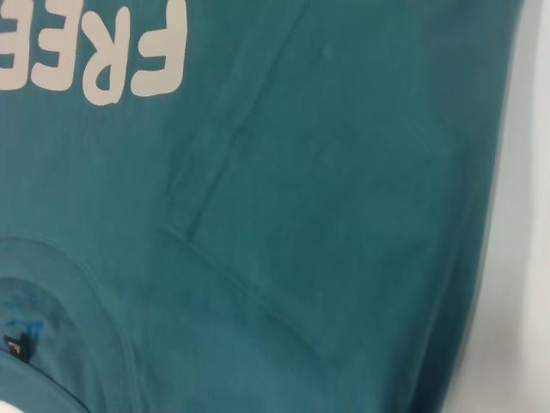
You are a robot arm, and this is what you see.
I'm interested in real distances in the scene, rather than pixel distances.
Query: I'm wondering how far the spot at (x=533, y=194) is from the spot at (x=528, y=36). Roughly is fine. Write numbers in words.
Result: Two inches.
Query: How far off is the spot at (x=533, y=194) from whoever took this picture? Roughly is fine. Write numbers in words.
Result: Eight inches.
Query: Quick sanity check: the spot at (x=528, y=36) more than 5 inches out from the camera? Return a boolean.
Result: True
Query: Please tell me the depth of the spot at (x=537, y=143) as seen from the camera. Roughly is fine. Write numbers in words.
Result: Seven inches.
